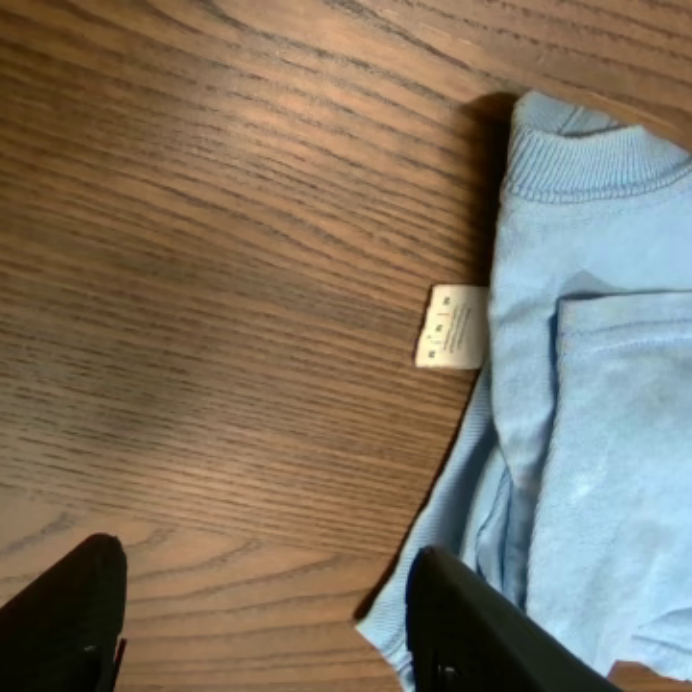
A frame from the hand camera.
1. Is the small white label on the left or right of the gripper as seen in the photo?
Right.
2. distance gripper fingertips→the cloth @ (660, 491)?
6.6 inches.
3. What is the depth gap between the gripper fingertips and the small white label, along the approach direction only?
4.1 inches.
